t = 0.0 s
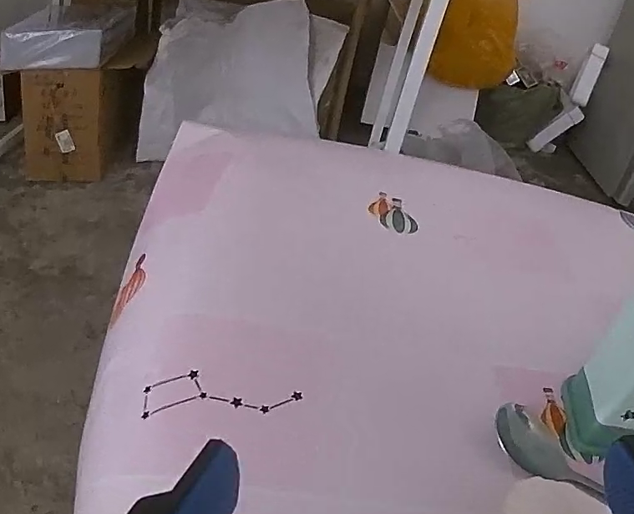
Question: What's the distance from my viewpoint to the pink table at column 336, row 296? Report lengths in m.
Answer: approx. 0.318 metres

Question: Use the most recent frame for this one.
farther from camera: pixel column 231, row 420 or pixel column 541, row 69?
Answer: pixel column 541, row 69

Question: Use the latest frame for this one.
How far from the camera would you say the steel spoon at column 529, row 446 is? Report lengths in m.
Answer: approx. 0.228 metres

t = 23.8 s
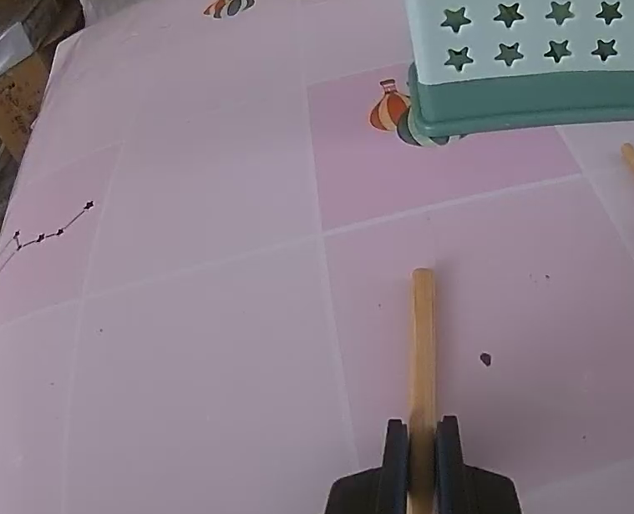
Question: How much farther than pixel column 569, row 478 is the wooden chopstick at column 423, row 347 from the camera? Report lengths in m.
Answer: approx. 0.033 metres

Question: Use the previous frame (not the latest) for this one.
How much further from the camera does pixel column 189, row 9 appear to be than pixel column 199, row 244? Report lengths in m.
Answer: approx. 1.013 metres

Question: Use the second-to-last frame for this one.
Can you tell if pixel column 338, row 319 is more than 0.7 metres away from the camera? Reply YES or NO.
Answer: NO

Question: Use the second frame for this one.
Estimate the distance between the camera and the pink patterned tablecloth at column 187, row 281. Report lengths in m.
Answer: approx. 0.186 metres

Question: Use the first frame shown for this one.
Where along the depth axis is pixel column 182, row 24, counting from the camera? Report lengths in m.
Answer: approx. 1.180 metres

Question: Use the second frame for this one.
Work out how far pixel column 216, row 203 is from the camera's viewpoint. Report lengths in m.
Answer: approx. 0.208 metres

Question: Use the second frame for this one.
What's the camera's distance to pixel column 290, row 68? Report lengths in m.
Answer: approx. 0.261 metres

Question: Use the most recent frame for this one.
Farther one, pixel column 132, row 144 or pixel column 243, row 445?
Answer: pixel column 132, row 144

